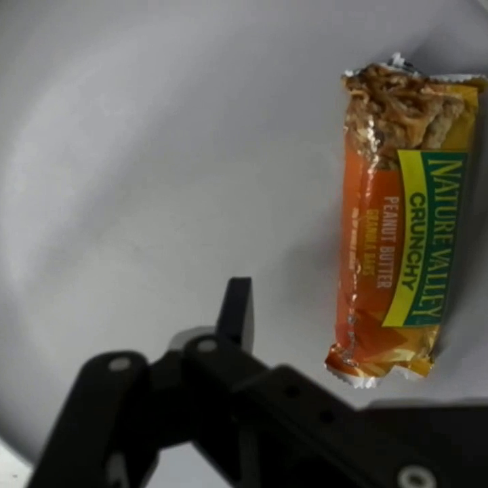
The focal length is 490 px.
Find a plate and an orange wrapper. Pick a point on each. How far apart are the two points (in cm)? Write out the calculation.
Plate: pixel (121, 158), depth: about 19.3 cm
Orange wrapper: pixel (411, 112), depth: about 16.3 cm
Difference in the image plane: about 10.6 cm
Depth difference = 19.3 - 16.3 = 3.0 cm
Distance = sqrt(difference in the image plane^2 + depth difference^2) = sqrt(10.6^2 + 3.0^2) = 11.0 cm
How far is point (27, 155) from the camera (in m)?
0.192
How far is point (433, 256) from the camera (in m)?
0.177
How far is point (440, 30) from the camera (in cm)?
17.2
